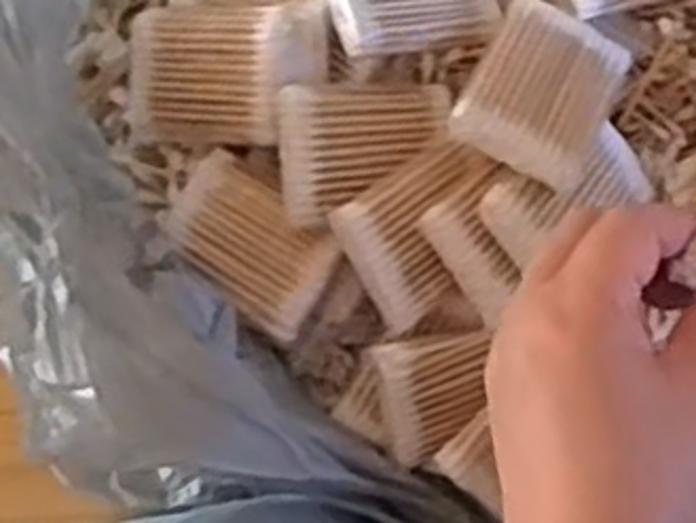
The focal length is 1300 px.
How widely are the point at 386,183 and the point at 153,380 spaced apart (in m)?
0.122

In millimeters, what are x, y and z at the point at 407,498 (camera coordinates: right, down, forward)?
(25, 97, 544)

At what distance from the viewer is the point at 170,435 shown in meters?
0.510

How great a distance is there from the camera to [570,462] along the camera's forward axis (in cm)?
36.3

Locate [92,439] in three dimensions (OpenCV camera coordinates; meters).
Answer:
(-0.091, 0.064, 0.502)

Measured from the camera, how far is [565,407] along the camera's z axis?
36.6 centimetres

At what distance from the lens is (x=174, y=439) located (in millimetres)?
511

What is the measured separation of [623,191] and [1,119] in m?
0.247

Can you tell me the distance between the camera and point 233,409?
0.517 meters

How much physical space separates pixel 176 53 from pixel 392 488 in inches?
8.19

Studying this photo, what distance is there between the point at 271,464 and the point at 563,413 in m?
0.178

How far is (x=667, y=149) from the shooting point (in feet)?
1.861

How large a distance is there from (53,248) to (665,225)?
0.741ft

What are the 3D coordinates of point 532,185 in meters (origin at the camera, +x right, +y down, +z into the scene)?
(0.075, -0.031, 0.524)

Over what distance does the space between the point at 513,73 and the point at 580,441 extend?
0.213m

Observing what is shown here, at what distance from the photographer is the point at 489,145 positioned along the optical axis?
52.4 cm

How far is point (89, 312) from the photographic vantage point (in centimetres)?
49.8

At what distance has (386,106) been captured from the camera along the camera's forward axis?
554 millimetres
